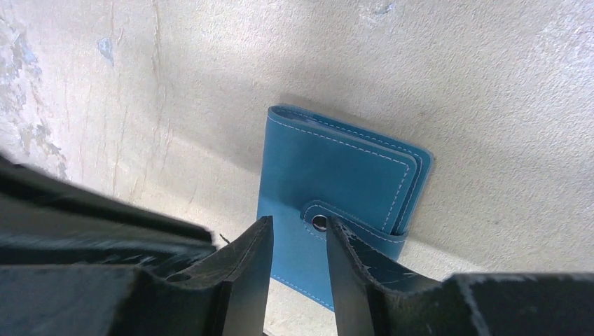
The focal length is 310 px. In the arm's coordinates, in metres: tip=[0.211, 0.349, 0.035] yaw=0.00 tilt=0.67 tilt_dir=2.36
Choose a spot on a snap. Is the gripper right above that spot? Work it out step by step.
Snap: pixel (319, 222)
Where the gripper would land: (308, 217)
Offset right in the picture ~ 0.006 m
Offset up in the picture ~ -0.002 m
Picture right, in the arm's axes = (cos(yaw), sin(yaw)) = (cos(0.00), sin(0.00)) = (1.000, 0.000)
Picture up, in the arm's axes = (-sin(yaw), cos(yaw)) = (0.000, 1.000)
Move = offset right * picture right + offset up * picture up = 0.006 * (1.000, 0.000) + (-0.002) * (0.000, 1.000) = (0.006, -0.002) m
Target = tip + move = (0.211, 0.349) + (0.006, -0.002) = (0.217, 0.347) m
Length of the move = sqrt(0.006**2 + (-0.002)**2) = 0.006 m
Lined up (within 0.02 m)? 0.006 < 0.02, so yes
